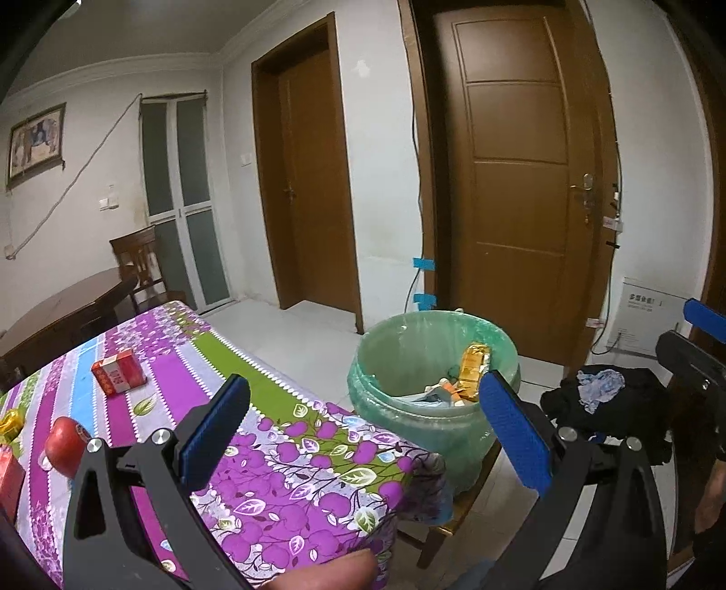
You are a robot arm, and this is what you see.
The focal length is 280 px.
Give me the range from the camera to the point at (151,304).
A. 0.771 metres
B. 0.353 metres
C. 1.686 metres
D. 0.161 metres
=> C
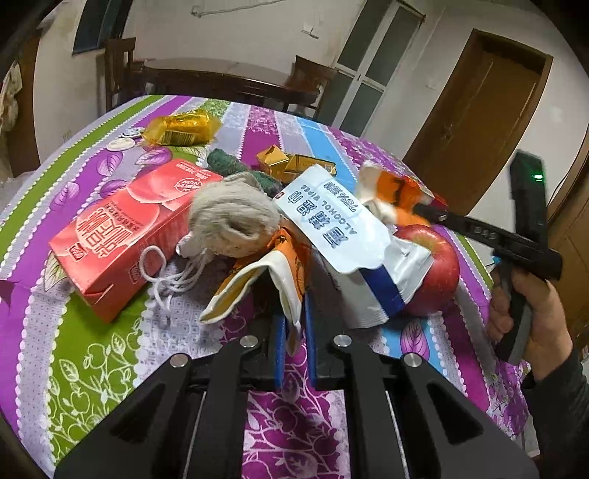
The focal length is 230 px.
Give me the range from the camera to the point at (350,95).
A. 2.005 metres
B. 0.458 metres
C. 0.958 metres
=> A
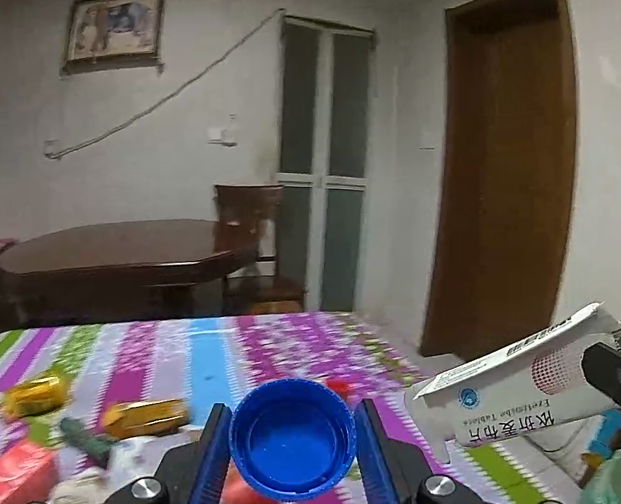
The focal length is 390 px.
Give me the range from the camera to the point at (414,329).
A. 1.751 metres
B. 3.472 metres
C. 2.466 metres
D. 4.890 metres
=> C
